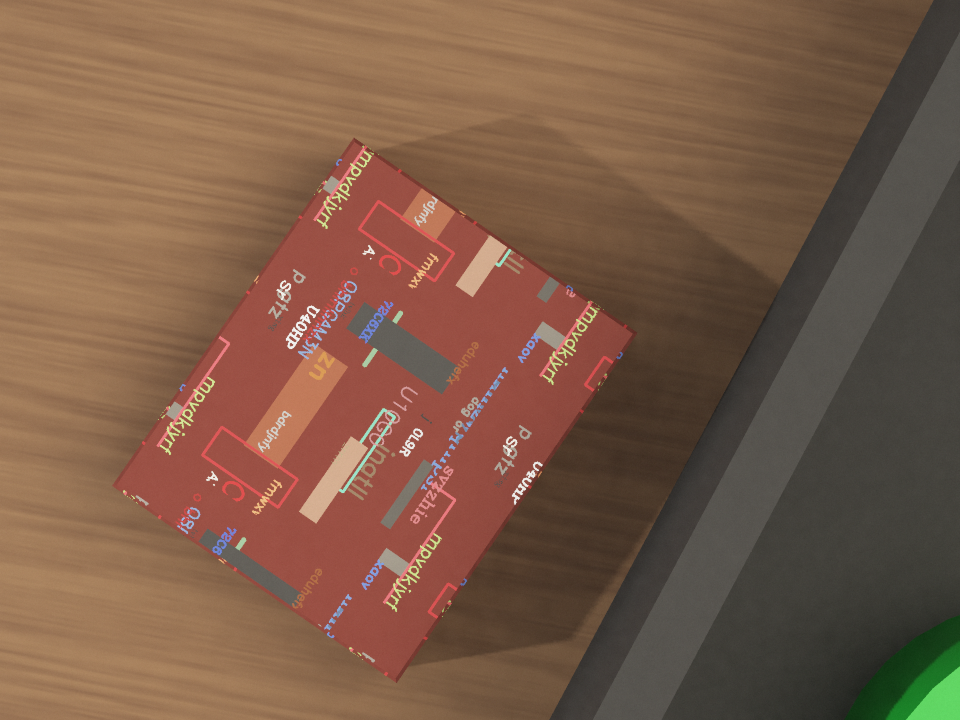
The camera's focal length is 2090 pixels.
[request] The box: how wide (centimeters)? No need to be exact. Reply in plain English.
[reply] Roughly 7 cm.
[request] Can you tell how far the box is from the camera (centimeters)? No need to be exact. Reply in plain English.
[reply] Roughly 45 cm.
